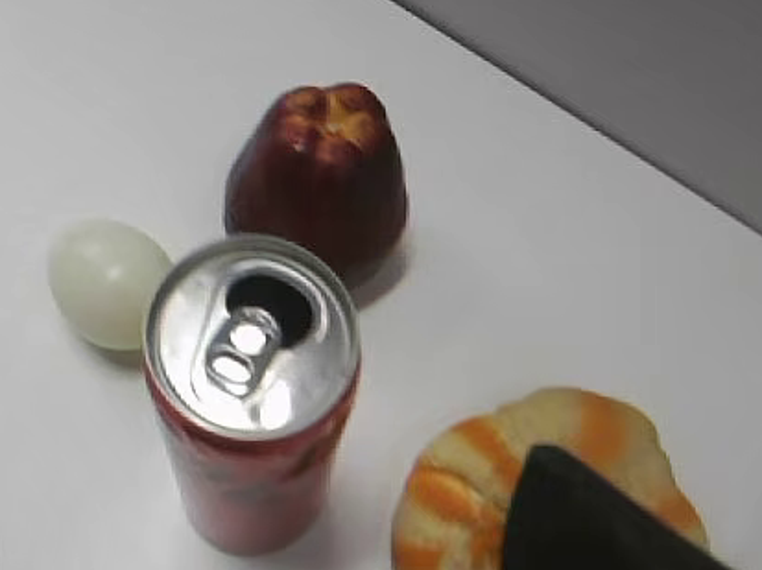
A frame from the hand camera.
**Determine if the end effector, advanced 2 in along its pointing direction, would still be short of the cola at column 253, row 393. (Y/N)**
Y.

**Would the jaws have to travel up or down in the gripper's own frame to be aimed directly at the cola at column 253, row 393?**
Down.

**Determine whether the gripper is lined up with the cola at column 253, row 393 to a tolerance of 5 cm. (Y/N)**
Y.

